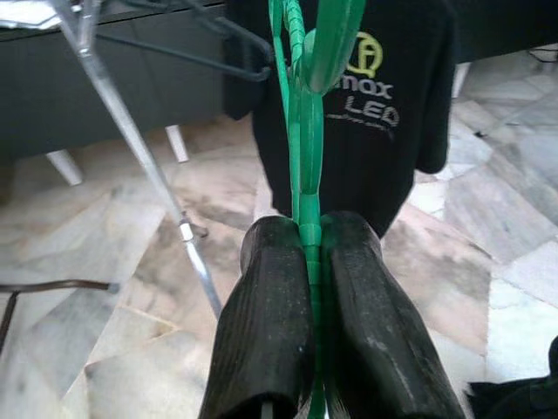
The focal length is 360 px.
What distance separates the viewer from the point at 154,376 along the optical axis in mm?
812

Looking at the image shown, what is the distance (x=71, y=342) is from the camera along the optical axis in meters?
0.88

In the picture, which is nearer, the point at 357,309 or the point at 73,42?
the point at 357,309

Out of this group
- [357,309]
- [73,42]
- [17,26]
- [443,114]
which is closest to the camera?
[357,309]

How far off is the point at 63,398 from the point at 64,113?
71.6cm

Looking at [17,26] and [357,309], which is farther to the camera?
[17,26]

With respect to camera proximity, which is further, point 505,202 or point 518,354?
point 505,202

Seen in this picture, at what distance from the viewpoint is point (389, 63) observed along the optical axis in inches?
20.24

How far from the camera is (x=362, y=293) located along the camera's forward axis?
62 millimetres

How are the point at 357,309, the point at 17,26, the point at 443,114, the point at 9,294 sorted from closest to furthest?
the point at 357,309
the point at 443,114
the point at 17,26
the point at 9,294

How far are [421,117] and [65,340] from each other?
95.1cm

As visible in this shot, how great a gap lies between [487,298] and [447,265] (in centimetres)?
12.2

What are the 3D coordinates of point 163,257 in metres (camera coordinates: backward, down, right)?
(-1.022, 0.139, -0.345)

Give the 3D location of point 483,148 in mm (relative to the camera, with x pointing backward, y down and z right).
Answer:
(-1247, -212, 708)

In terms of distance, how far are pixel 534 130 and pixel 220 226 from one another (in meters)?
1.19

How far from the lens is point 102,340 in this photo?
87.5 cm

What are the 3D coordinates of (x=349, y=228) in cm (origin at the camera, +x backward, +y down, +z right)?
(-8.1, 0.4, 1.5)

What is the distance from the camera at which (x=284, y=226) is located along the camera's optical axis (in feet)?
0.27

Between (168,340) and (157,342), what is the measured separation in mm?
28

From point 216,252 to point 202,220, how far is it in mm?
136

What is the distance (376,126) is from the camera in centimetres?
59.8

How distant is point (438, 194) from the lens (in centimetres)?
112.4

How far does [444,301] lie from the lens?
2.934 ft
